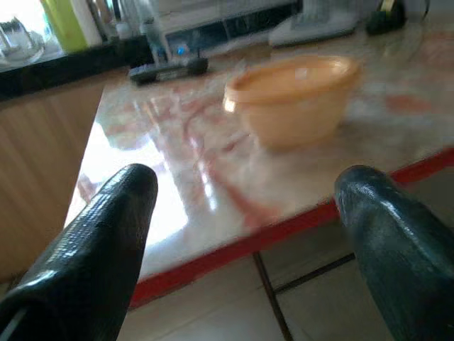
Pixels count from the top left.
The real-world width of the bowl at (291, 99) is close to 0.106 metres.
